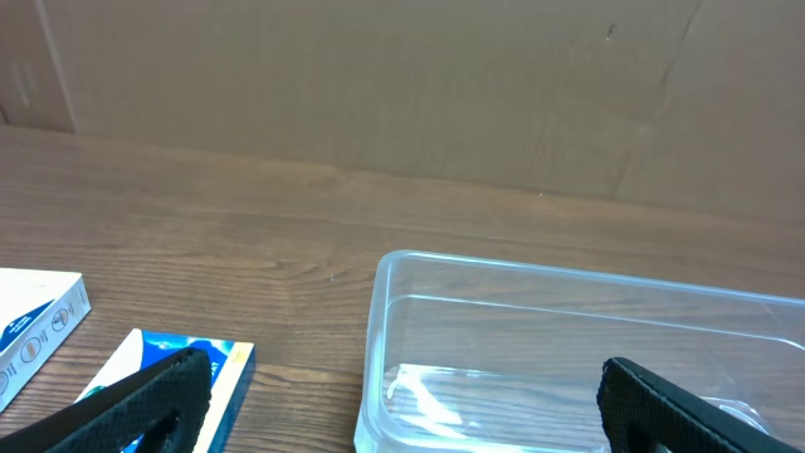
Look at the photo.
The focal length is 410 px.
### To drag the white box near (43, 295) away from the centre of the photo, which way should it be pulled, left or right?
Left.

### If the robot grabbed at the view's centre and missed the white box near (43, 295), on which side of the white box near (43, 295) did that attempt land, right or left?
Right.

